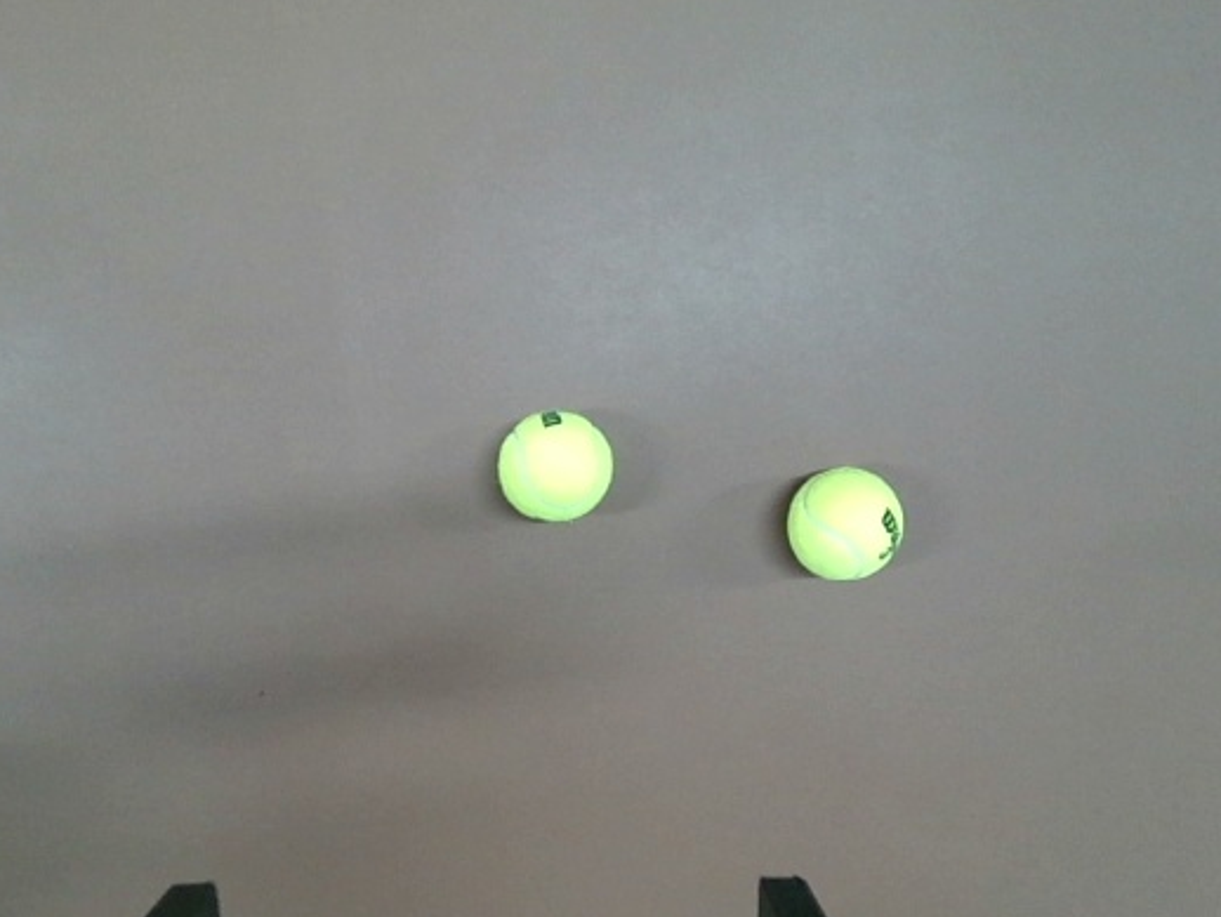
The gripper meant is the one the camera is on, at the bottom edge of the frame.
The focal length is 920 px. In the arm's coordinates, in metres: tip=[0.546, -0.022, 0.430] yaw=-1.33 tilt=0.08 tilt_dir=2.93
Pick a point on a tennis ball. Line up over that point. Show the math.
Tennis ball: at (557, 453)
Spot straight below the gripper: (551, 527)
Gap right in the image ~ 0.005 m
Gap up in the image ~ 0.051 m
Image right, in the arm's axes = (cos(yaw), sin(yaw)) = (cos(-1.33), sin(-1.33)) = (0.238, -0.971)
Image up, in the arm's axes = (-sin(yaw), cos(yaw)) = (0.971, 0.238)
Move = gap right * image right + gap up * image up = 0.005 * (0.238, -0.971) + 0.051 * (0.971, 0.238) = (0.051, 0.007) m
New position = tip + move = (0.546, -0.022) + (0.051, 0.007) = (0.597, -0.015) m
Length of the move = sqrt(0.051**2 + 0.007**2) = 0.051 m
Lined up already (within 0.02 m)? 0.051 >= 0.02, so no
